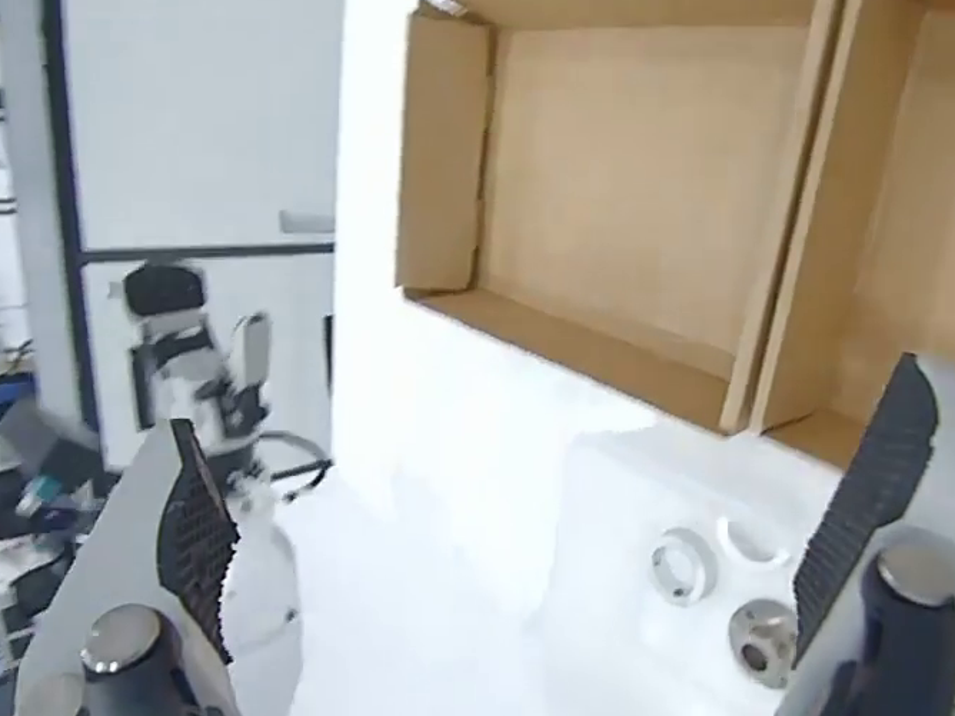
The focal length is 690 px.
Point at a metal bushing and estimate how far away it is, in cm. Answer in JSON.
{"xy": [765, 638], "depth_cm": 40.5}
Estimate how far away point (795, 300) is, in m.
0.315
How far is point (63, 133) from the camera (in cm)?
71.1
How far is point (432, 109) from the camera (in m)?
0.515
